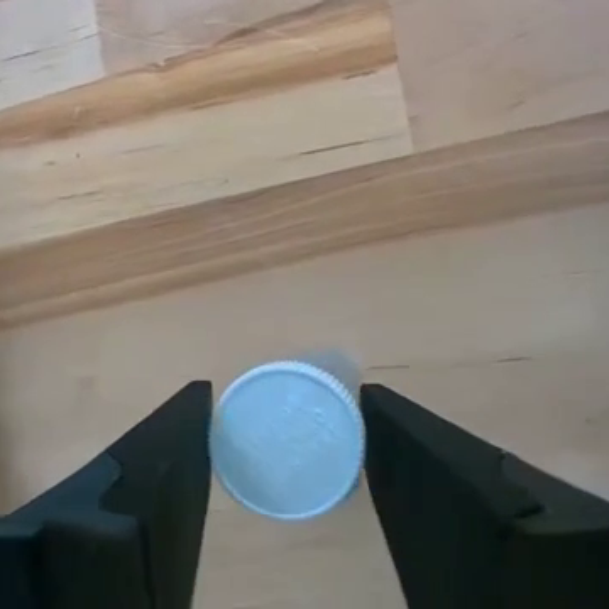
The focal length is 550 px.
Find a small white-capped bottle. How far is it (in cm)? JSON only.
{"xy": [285, 438], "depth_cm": 9.5}
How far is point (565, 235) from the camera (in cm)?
13.6
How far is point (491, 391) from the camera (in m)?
0.14
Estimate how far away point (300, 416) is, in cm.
9.5
